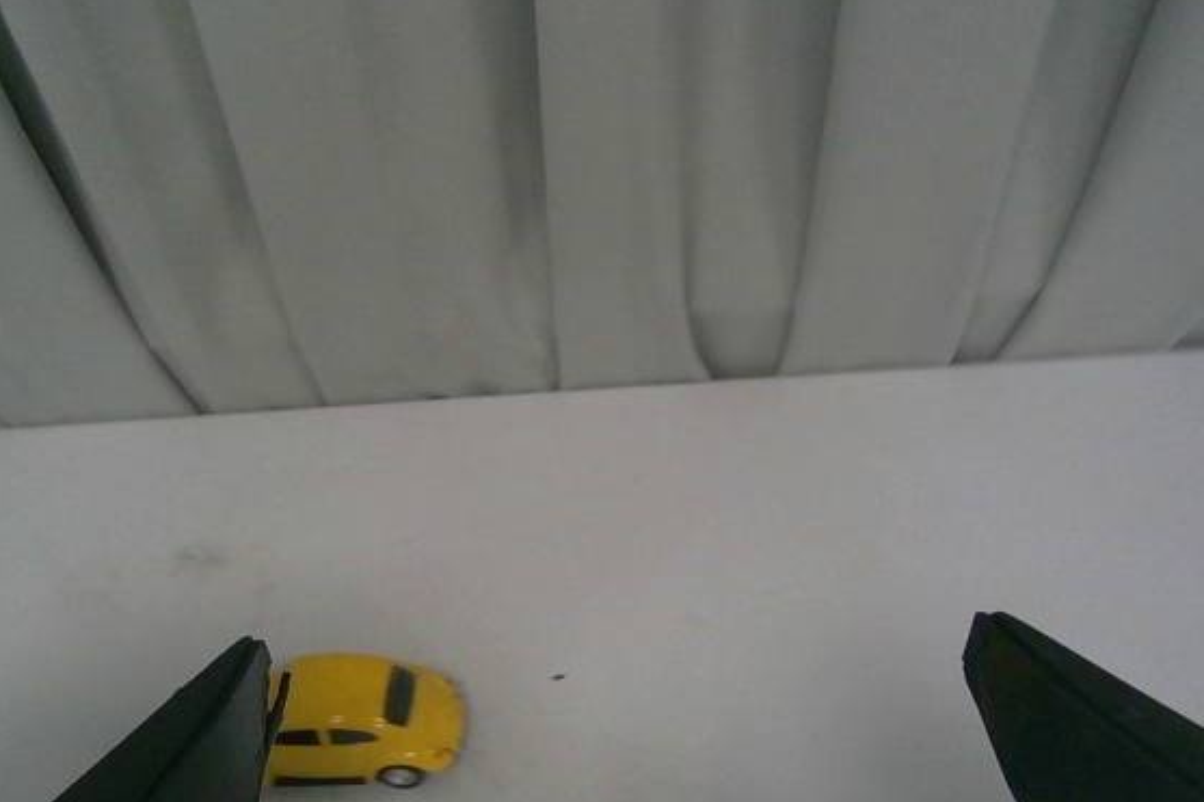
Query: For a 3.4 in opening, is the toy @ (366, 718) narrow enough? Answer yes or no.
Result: Yes
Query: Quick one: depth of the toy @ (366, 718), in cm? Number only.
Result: 31.5
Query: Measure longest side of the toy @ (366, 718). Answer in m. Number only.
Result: 0.068
